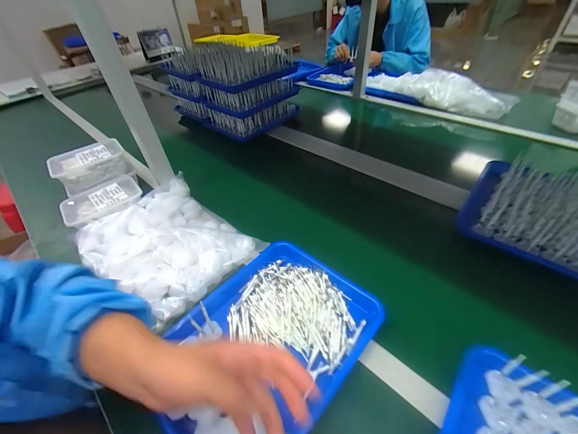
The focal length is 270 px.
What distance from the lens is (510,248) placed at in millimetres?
521

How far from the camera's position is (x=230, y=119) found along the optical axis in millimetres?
938

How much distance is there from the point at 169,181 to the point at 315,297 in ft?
1.50

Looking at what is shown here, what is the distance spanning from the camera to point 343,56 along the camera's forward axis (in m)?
1.35

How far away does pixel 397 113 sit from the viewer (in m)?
1.15

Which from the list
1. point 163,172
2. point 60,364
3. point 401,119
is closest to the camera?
point 60,364

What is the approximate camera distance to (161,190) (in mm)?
670

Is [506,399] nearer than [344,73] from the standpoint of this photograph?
Yes

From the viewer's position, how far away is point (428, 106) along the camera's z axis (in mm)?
1035

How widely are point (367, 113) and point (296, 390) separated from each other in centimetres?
128.5

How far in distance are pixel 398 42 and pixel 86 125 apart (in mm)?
1568

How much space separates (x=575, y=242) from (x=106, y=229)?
91.9 cm

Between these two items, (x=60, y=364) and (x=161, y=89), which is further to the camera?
(x=161, y=89)

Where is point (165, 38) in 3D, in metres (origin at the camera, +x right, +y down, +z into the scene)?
(-0.700, -1.008, 1.512)

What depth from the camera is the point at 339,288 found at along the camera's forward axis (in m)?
0.48

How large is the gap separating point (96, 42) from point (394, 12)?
1435 mm

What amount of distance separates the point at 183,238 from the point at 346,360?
34.8 cm

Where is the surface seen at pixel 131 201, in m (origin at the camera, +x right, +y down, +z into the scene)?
(-0.368, -0.036, 0.623)

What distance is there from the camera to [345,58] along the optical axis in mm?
1358

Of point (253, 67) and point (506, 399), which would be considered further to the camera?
point (253, 67)

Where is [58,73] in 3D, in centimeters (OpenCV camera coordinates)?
(-117.5, -73.0, 136.3)

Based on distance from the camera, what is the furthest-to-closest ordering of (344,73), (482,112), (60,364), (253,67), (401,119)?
(344,73) > (401,119) > (482,112) > (253,67) > (60,364)

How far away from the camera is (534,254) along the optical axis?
1.639ft
